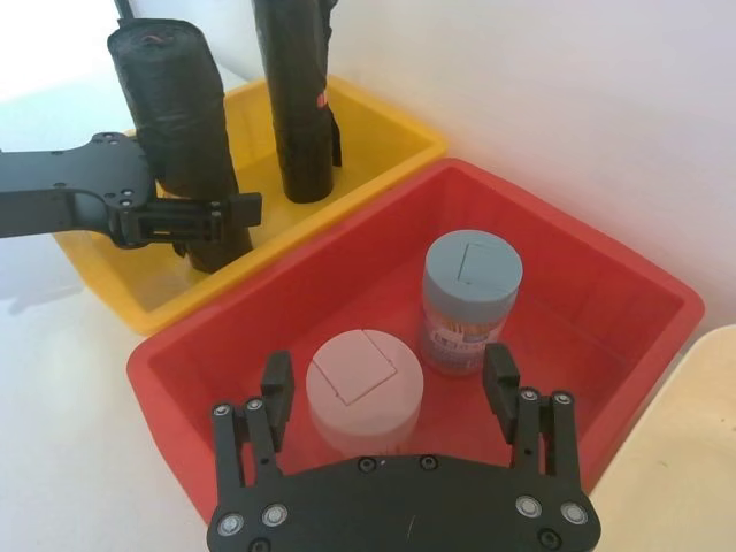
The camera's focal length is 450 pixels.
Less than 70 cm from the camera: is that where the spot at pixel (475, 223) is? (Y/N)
Y
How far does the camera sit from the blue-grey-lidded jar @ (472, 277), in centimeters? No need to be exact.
Around 22 cm.
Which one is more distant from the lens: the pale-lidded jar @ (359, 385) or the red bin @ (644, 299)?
The red bin sits farther back.
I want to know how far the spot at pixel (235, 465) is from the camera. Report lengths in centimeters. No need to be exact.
It's 13 cm away.
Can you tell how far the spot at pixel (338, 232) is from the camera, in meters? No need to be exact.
The depth is 0.26 m.
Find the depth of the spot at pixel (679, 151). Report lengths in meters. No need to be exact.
About 0.24 m.
